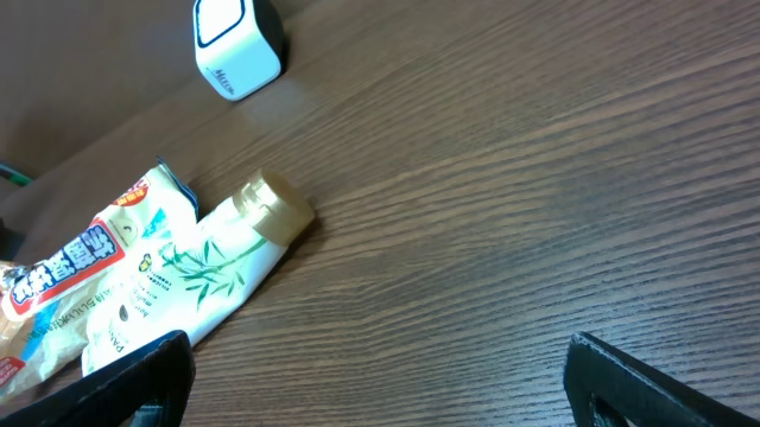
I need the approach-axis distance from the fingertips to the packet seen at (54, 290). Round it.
17 cm.
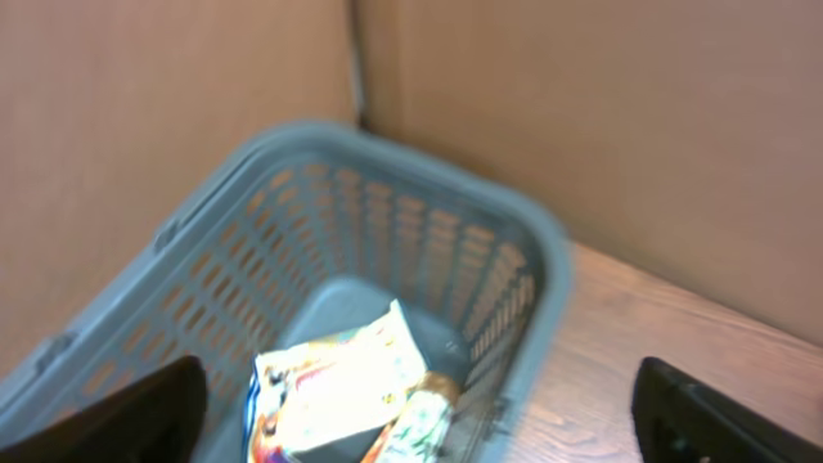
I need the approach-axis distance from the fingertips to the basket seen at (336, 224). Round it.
36 cm.
